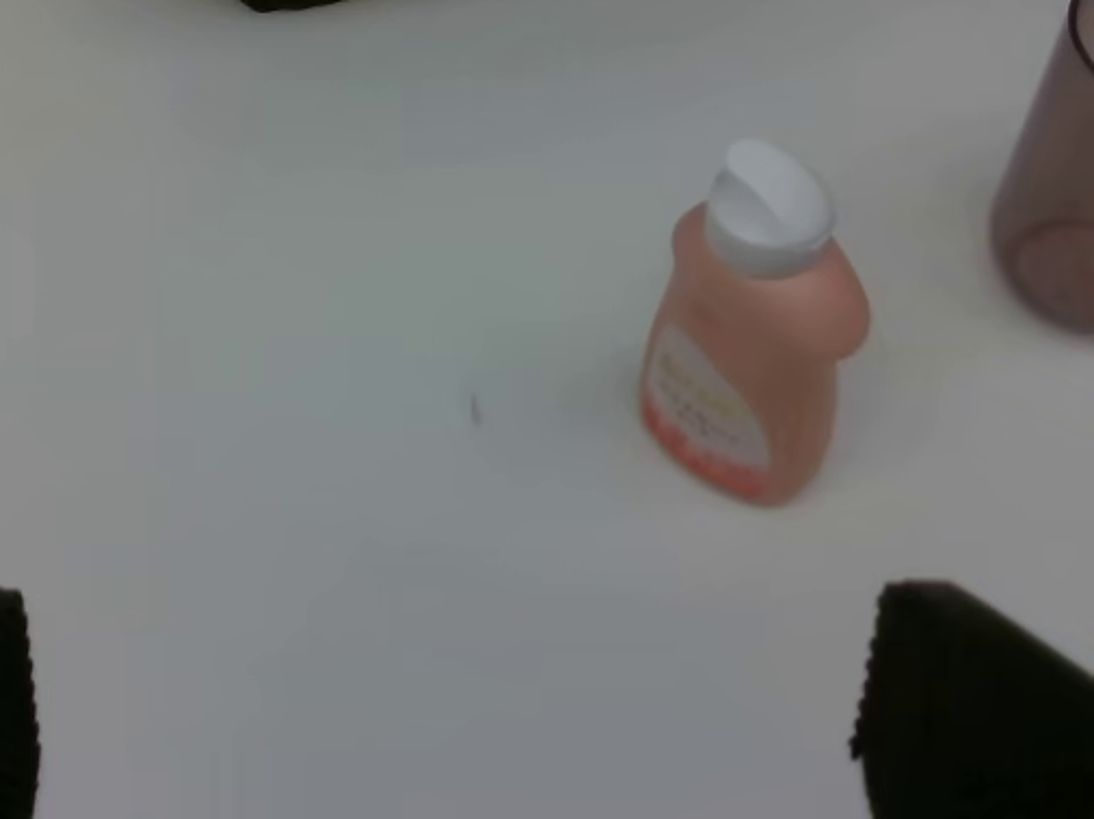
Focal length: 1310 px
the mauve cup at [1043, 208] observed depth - 37cm
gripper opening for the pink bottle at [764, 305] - 5cm
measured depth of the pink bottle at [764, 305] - 30cm
